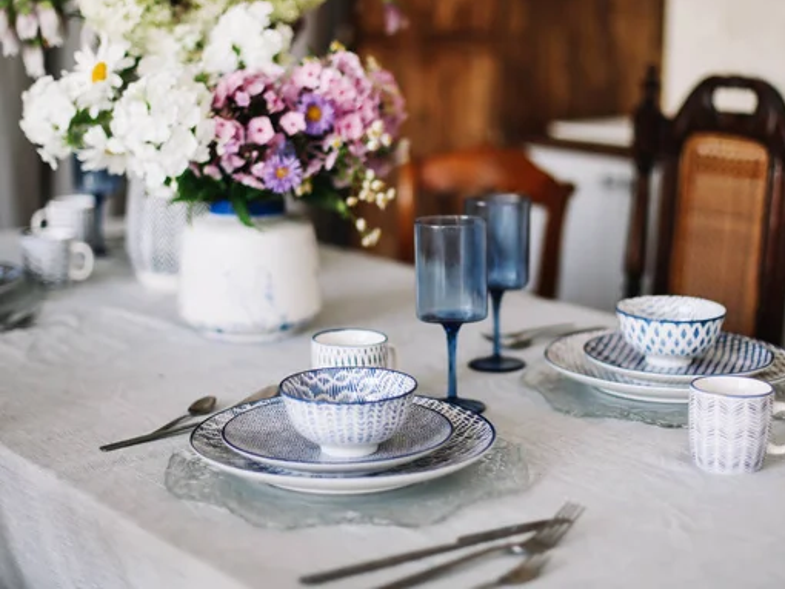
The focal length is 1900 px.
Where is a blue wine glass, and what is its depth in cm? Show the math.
Position in the image: (451, 280)
Edges: (447, 216), (462, 406)
Span in the image = √((462 - 447)² + (406 - 216)²) = 191 px
Real span ≈ 19.4 cm
Depth = focal length × real span / span in the image = 1900 × 19.4 / 191 = 193.0 cm
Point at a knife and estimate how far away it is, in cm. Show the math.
Position in the image: (428, 552)
Edges: (299, 580), (570, 522)
Span in the image = √((570 - 299)² + (580 - 522)²) = 277 px
Real span ≈ 23.2 cm
Depth = focal length × real span / span in the image = 1900 × 23.2 / 277 = 159.1 cm
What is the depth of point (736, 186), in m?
2.640
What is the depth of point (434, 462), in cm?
171.2
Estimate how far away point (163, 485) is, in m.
1.715
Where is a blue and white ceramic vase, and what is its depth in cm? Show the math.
Position in the image: (248, 274)
Edges: (179, 292), (316, 257)
Span in the image = √((316 - 179)² + (292 - 257)²) = 141 px
Real span ≈ 16.5 cm
Depth = focal length × real span / span in the image = 1900 × 16.5 / 141 = 222.3 cm
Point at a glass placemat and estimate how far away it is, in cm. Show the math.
Position in the image: (350, 508)
Edges: (171, 492), (531, 483)
Span in the image = √((531 - 171)² + (492 - 483)²) = 360 px
Real span ≈ 31.9 cm
Depth = focal length × real span / span in the image = 1900 × 31.9 / 360 = 168.4 cm
